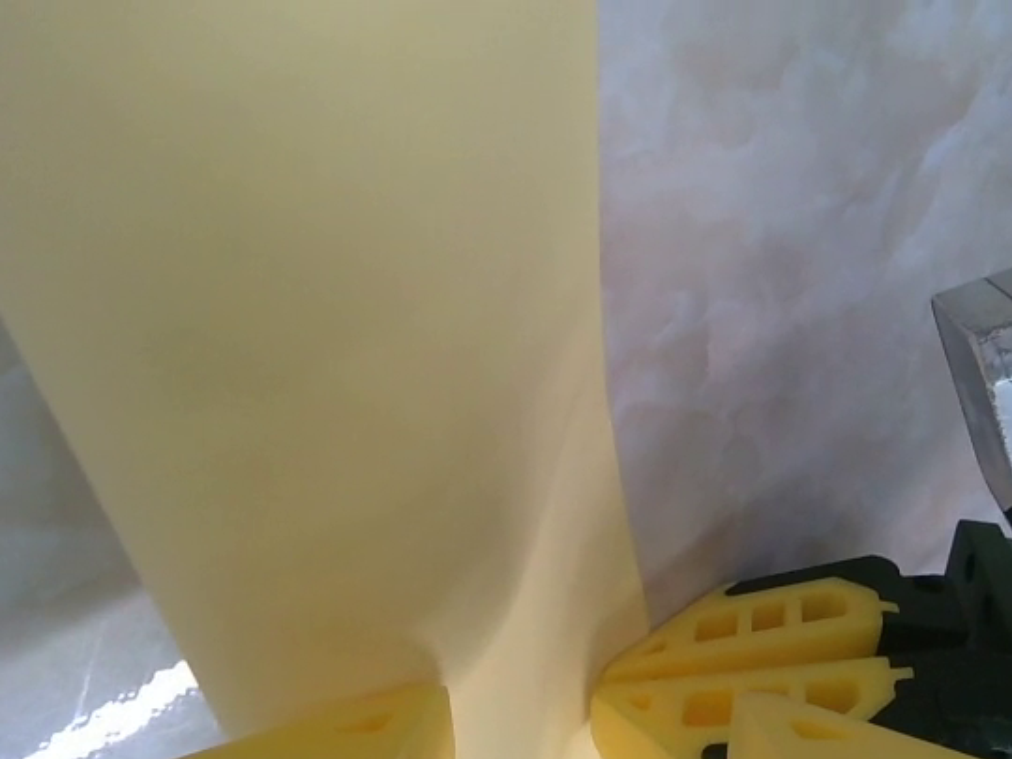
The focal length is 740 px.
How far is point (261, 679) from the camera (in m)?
0.12
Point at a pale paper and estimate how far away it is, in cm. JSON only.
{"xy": [302, 270], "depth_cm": 10.5}
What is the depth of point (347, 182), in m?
0.10
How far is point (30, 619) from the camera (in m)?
0.10
